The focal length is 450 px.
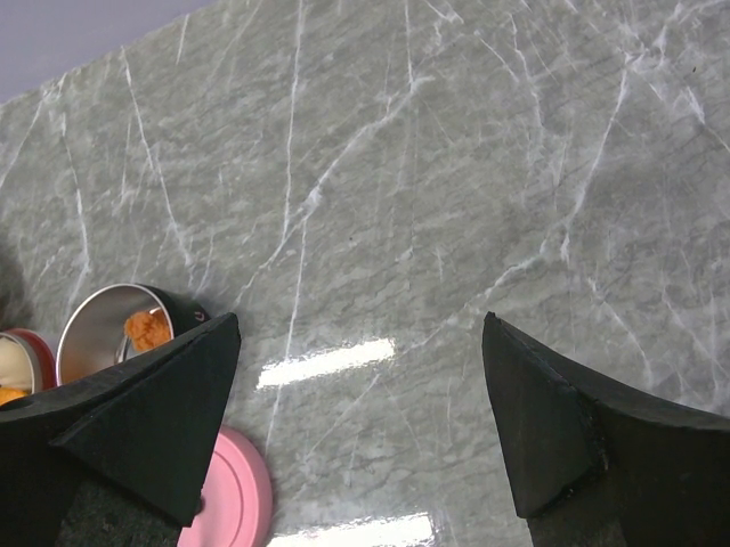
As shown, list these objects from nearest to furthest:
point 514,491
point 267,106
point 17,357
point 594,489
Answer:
point 594,489 < point 514,491 < point 17,357 < point 267,106

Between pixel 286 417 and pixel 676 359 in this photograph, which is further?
pixel 286 417

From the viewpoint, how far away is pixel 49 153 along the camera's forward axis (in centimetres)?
52.1

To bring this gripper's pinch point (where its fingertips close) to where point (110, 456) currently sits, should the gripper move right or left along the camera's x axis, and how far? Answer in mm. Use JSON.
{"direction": "left", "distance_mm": 41}

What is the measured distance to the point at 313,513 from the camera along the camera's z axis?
1.146 feet

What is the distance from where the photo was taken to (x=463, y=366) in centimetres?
34.1

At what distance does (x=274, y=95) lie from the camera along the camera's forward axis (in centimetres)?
44.5

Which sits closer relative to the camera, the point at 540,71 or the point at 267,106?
the point at 540,71

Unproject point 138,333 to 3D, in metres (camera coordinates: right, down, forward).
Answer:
(-0.204, 0.054, 0.387)

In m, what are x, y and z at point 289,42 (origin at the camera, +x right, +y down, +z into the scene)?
(-0.086, -0.233, 0.454)

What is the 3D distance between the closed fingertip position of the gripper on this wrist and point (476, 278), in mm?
220

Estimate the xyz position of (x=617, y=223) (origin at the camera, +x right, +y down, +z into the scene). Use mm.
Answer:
(181, -35, 331)

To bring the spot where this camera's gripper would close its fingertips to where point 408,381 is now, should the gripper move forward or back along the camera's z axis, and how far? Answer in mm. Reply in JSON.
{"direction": "forward", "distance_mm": 201}

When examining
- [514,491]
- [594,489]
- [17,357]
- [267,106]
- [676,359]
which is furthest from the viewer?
[267,106]

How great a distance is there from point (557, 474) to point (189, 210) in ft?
1.417

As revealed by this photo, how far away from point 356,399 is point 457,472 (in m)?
0.093

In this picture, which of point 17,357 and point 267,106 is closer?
point 17,357

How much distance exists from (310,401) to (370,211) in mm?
168

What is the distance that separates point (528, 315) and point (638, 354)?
7.7 centimetres

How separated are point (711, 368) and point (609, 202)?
0.132 meters

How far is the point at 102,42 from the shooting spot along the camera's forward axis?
0.519m

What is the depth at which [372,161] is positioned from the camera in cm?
39.9

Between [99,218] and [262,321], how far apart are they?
235mm

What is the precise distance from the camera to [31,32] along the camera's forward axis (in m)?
0.495

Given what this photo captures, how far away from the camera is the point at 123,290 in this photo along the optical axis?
1.220 feet

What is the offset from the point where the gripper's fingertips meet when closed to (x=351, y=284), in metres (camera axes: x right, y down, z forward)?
(-0.013, -0.007, 0.231)

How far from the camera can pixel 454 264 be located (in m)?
0.359
